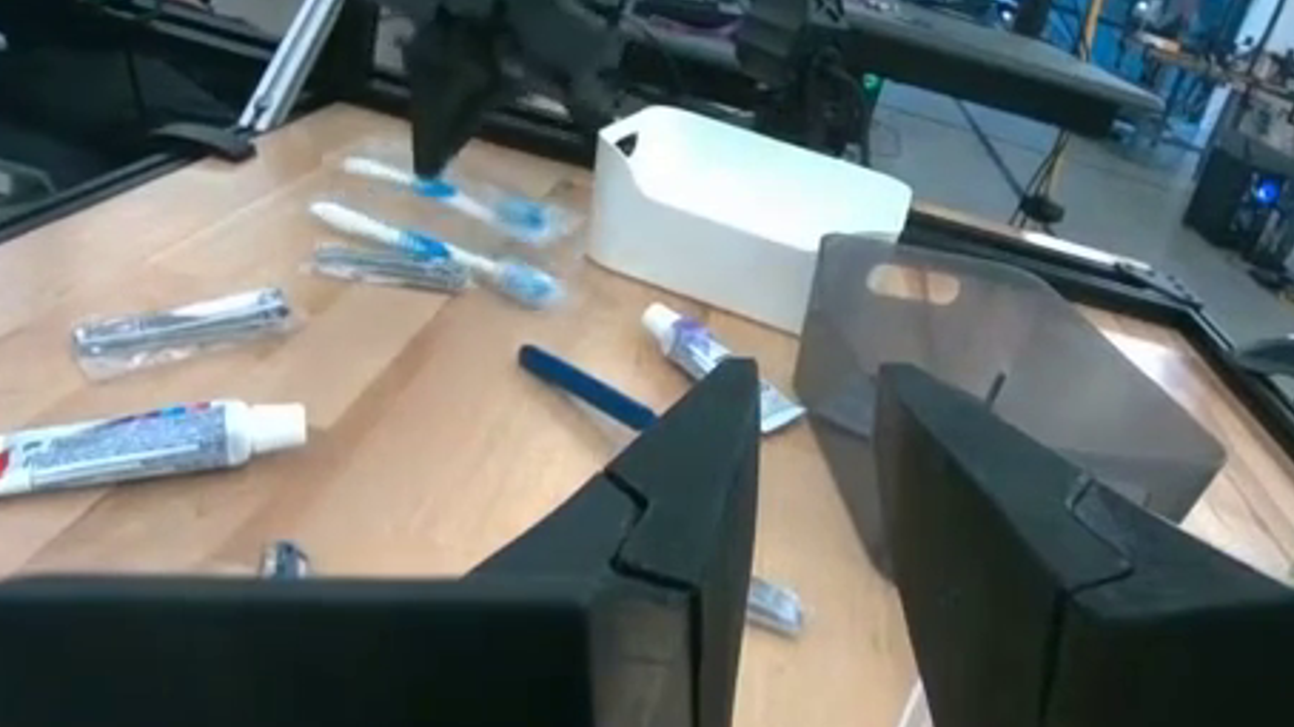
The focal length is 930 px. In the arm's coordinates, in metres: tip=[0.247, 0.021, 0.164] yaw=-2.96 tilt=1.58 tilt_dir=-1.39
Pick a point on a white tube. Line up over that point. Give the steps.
White tube: at (189, 440)
Where the gripper would land: below the image
Error right in the image ≈ -0.168 m
Error up in the image ≈ 0.185 m
Image right, in the arm's axes = (cos(yaw), sin(yaw)) = (cos(-2.96), sin(-2.96)) = (-0.984, -0.181)
Image up, in the arm's axes = (-sin(yaw), cos(yaw)) = (0.181, -0.984)
Move = error right * image right + error up * image up = -0.168 * (-0.984, -0.181) + 0.185 * (0.181, -0.984) = (0.199, -0.152) m
New position = tip + move = (0.247, 0.021) + (0.199, -0.152) = (0.446, -0.131) m
Distance to move = sqrt(0.199^2 + (-0.152)^2) = 0.250 m
Already lined up (within 0.02 m)? 0.250 >= 0.02, so no
